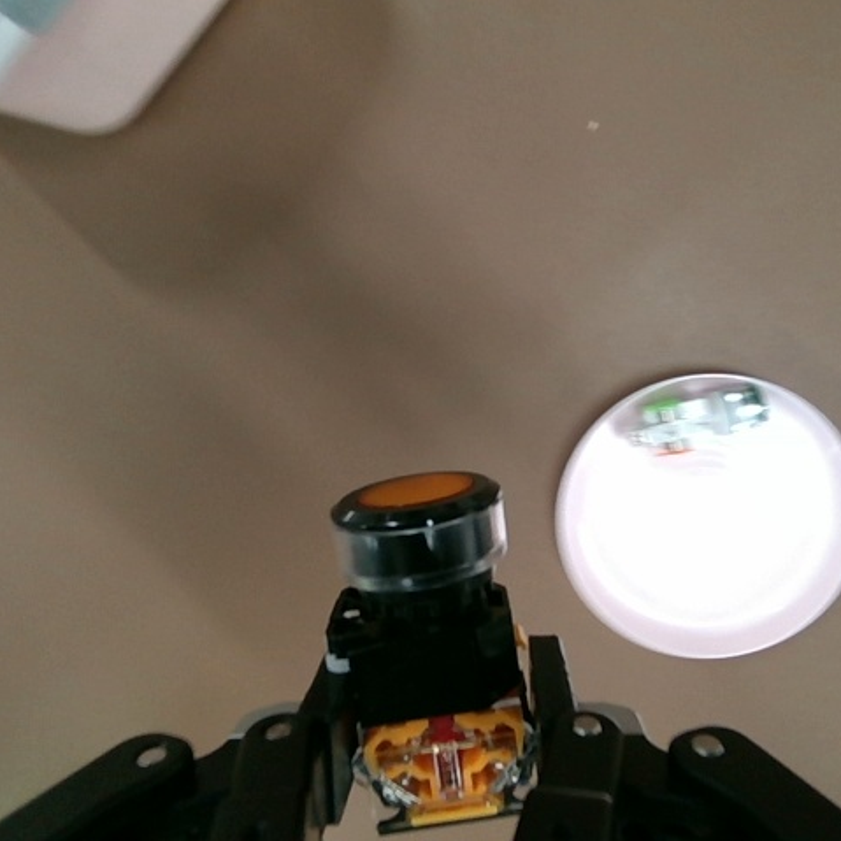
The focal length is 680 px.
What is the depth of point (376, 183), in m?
0.432
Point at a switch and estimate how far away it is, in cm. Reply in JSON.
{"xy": [420, 527], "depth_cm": 12.6}
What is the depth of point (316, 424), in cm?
46.0
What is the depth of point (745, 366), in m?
0.424
